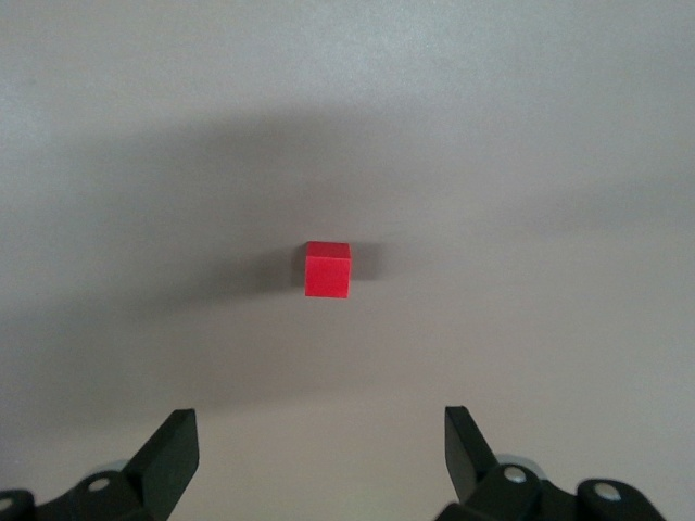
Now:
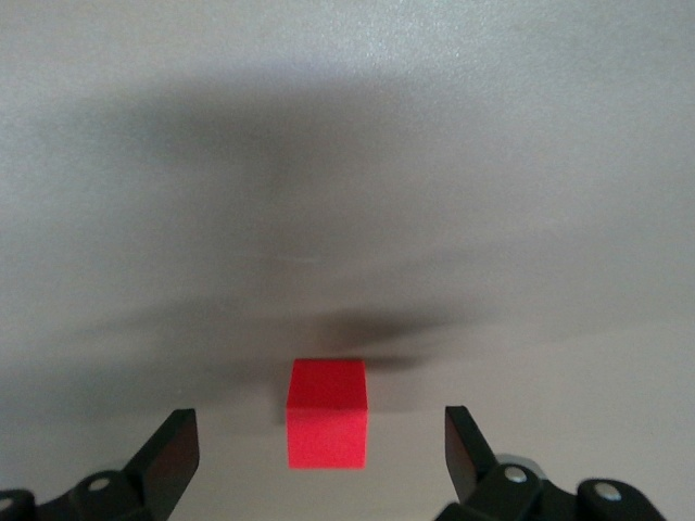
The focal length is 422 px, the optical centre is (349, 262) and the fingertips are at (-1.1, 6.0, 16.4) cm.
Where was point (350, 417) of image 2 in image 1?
[341, 263]
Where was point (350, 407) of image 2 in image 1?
[341, 257]
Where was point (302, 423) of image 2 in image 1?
[313, 266]
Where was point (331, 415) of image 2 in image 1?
[330, 261]
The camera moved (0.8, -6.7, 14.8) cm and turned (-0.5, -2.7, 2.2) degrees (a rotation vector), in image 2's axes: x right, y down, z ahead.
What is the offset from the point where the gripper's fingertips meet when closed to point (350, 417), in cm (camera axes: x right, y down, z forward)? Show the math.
Match in image 1: (341, 263)
Lens distortion: small
Without the rotation = (341, 263) rotated by (0.5, 2.7, -2.2) degrees = (361, 259)
Shift in y = 259 - 417 = -158 px
Pixels from centre = 259 - 262 = -3 px
Depth = (focal length × move down - pixels from centre × move ahead) / shift = (422 × (-6.7) - (-3) × 14.8) / (-158) = (-2827.4 - (-44.4)) / (-158) = -2783 / (-158) = 17.6 cm
Right of the camera = (x - centre x) × depth / focal length = (350 - 349) × 17.6 / 422 = 0.0 cm
Down from the camera = (y - centre y) × depth / focal length = (417 - 262) × 17.6 / 422 = 6.5 cm
From the fingertips = (right, down, depth) - fingertips = (0.0, 6.5, 17.6) - (-1.1, 6.0, 16.4) = (1.1, 0.5, 1.2) cm
Is that point where the fingertips would close? maybe
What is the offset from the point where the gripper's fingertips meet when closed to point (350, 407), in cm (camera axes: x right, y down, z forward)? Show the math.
Match in image 1: (341, 257)
Lens distortion: small
Without the rotation = (341, 257) rotated by (0.5, 2.7, -2.2) degrees = (361, 253)
Shift in y = 253 - 407 = -154 px
Pixels from centre = 253 - 262 = -9 px
Depth = (focal length × move down - pixels from centre × move ahead) / shift = (422 × (-6.7) - (-9) × 14.8) / (-154) = (-2827.4 - (-133.2)) / (-154) = -2694.2 / (-154) = 17.5 cm
Right of the camera = (x - centre x) × depth / focal length = (350 - 349) × 17.5 / 422 = 0.0 cm
Down from the camera = (y - centre y) × depth / focal length = (407 - 262) × 17.5 / 422 = 6.0 cm
From the fingertips = (right, down, depth) - fingertips = (0.0, 6.0, 17.5) - (-1.1, 6.0, 16.4) = (1.1, 0.0, 1.1) cm
Is that point where the fingertips would close? maybe
